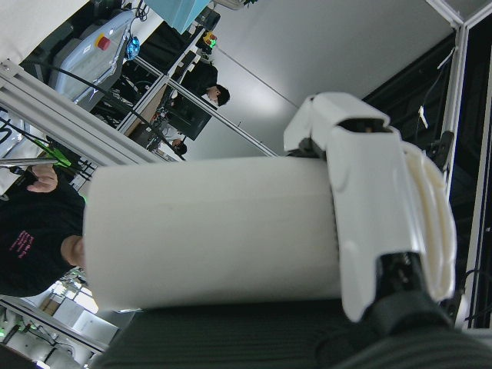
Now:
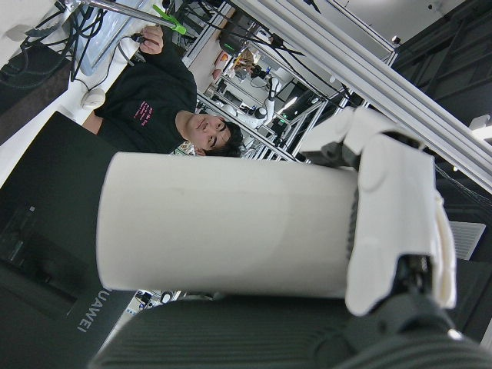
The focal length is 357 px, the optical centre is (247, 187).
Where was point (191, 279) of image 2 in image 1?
moved
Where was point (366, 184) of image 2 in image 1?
moved
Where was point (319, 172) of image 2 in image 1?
moved
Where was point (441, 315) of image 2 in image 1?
on the gripper
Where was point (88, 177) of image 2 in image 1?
out of view
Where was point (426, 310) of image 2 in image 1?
on the gripper
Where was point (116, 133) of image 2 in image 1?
out of view
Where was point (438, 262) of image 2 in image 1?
on the gripper
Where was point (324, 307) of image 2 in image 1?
on the gripper
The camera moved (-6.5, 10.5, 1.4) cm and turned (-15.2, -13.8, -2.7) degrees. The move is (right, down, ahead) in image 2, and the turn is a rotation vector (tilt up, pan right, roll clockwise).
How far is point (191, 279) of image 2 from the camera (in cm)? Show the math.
Match in image 1: it moved, so can't triangulate
Depth ≈ 11.2 cm
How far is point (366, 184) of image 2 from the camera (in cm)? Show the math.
Match in image 1: it moved, so can't triangulate
Depth ≈ 9.0 cm
